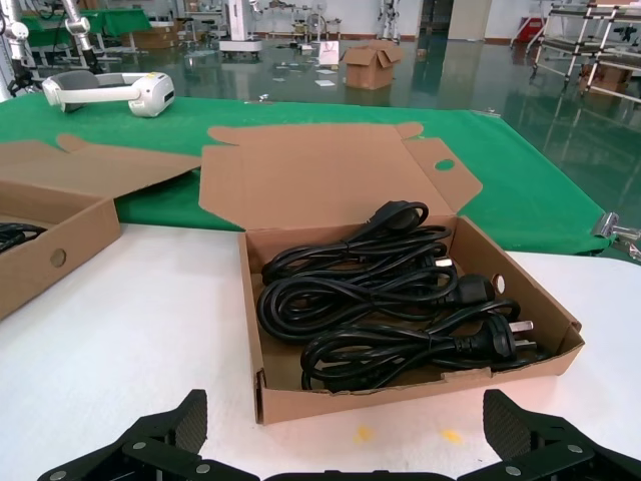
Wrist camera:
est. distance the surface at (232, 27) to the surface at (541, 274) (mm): 4798
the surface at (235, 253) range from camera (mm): 447
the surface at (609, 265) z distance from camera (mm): 437
